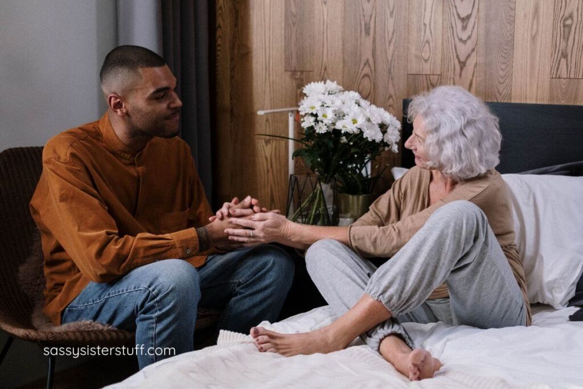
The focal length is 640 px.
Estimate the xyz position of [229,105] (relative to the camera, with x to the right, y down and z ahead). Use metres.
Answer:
(-0.30, -0.43, 3.07)

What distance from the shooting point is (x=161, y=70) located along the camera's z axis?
2027 millimetres

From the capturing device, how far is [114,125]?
201 centimetres

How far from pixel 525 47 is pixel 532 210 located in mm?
657

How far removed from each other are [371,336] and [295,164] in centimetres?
137

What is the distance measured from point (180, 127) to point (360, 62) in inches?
32.8

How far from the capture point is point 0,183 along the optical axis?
2021 millimetres

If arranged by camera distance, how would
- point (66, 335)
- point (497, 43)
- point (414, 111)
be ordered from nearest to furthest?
point (66, 335)
point (414, 111)
point (497, 43)

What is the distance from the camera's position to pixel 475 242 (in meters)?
1.66

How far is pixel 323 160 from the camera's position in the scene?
235 cm

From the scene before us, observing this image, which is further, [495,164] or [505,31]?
[505,31]

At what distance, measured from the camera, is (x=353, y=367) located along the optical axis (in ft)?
4.91

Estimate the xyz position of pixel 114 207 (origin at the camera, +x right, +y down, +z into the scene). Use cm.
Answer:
(-53, 4, 193)

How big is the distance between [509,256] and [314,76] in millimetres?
1288

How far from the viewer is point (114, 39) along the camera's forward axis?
265 cm

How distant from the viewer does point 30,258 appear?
2031 millimetres

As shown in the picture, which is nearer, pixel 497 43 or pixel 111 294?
pixel 111 294

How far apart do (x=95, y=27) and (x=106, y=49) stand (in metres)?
0.10

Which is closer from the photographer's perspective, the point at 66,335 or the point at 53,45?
the point at 66,335

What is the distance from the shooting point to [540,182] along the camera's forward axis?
2152 millimetres

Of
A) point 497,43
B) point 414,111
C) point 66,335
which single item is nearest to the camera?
point 66,335

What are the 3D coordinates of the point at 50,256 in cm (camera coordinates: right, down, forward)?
(-73, 19, 194)

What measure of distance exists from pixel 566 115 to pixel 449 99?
0.57 m
